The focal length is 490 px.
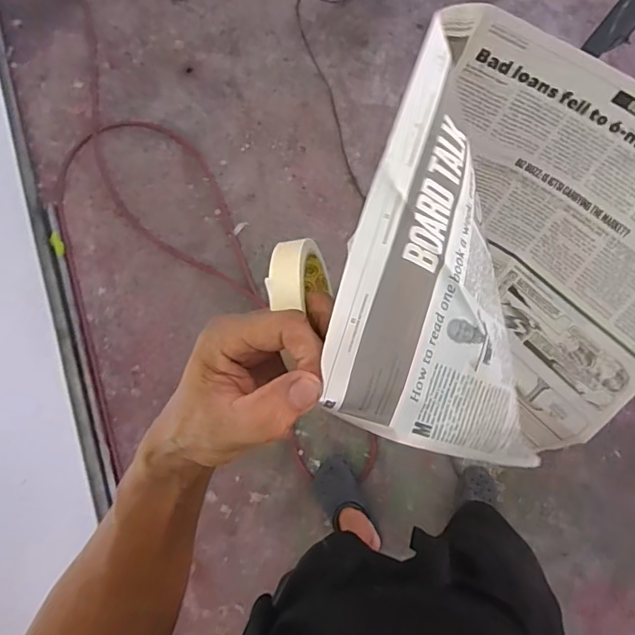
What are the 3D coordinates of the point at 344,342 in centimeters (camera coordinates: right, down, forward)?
(1.7, 1.4, 27.5)

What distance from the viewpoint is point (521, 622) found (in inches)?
19.42

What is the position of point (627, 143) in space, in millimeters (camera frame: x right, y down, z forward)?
(263, -148, 370)

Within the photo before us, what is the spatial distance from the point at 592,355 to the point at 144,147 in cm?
166.5

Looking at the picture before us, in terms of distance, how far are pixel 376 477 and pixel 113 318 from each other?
3.088ft

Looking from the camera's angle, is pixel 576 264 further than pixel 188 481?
Yes

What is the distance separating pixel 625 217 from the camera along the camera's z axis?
389mm

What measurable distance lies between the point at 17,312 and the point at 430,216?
1.500m

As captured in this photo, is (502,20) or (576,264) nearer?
(502,20)

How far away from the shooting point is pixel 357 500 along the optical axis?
132.9 cm

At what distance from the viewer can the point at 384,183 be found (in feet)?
0.927

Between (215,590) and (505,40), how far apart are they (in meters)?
1.486

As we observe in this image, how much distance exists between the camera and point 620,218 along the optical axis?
39.2 cm

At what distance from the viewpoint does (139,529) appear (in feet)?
1.117

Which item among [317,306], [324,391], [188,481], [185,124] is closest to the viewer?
[324,391]

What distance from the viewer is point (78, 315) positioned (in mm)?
1646

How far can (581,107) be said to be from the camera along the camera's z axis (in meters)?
0.360

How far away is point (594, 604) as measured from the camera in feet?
3.945

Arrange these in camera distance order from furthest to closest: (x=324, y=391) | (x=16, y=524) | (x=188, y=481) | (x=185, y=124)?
(x=185, y=124), (x=16, y=524), (x=188, y=481), (x=324, y=391)

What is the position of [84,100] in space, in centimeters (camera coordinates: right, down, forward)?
(-79.0, -75.9, 181.3)

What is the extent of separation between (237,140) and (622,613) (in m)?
1.799

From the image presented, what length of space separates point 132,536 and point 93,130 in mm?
1781

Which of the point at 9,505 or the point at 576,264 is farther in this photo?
the point at 9,505
